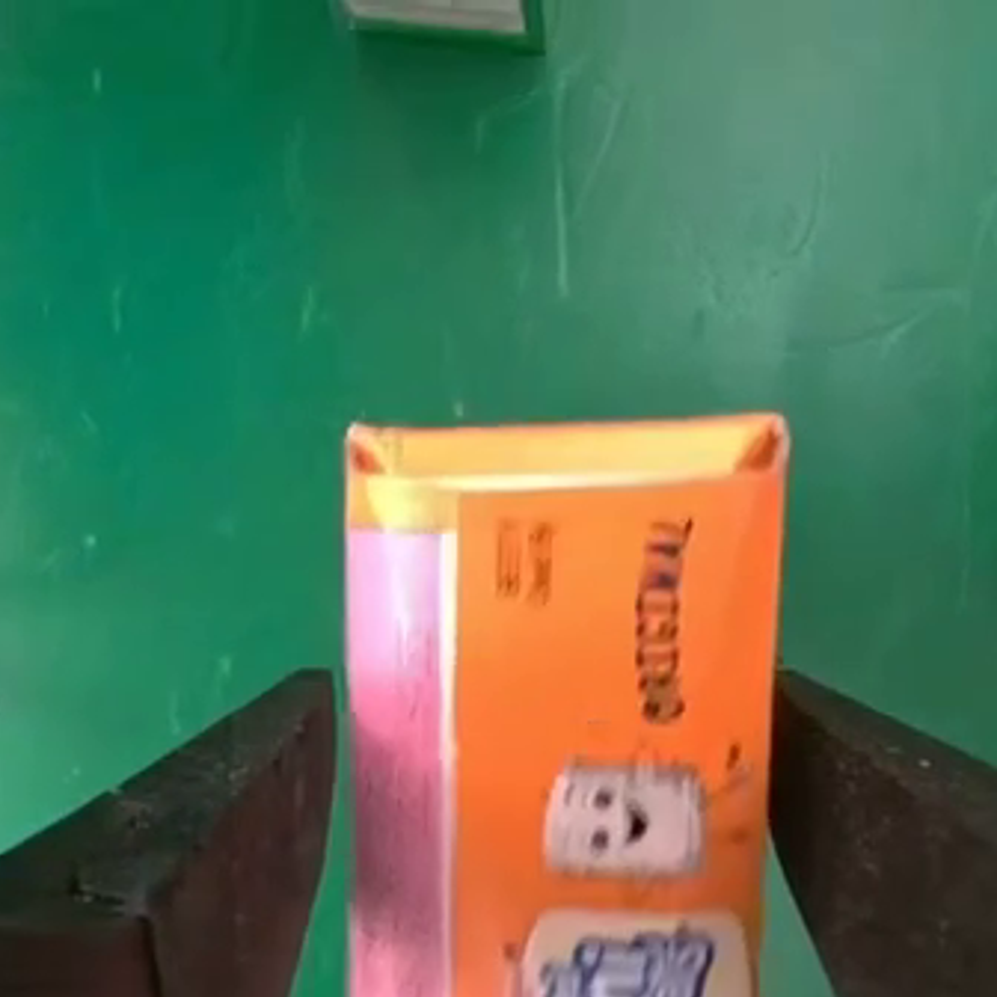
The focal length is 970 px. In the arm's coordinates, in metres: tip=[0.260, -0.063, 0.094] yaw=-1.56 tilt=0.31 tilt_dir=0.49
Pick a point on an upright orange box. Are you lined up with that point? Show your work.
Upright orange box: pixel (586, 746)
Spot straight below the gripper: (548, 710)
Gap right in the picture: about 0.004 m
Gap up in the picture: about 0.003 m
Picture right, in the arm's axes = (cos(yaw), sin(yaw)) = (cos(-1.56), sin(-1.56)) = (0.011, -1.000)
Picture up, in the arm's axes = (-sin(yaw), cos(yaw)) = (1.000, 0.011)
Move = gap right * picture right + gap up * picture up = 0.004 * (0.011, -1.000) + 0.003 * (1.000, 0.011) = (0.003, -0.004) m
New position = tip + move = (0.260, -0.063) + (0.003, -0.004) = (0.263, -0.067) m
Length of the move = sqrt(0.003^2 + (-0.004)^2) = 0.005 m
Lined up (within 0.02 m)? 0.005 < 0.02, so yes
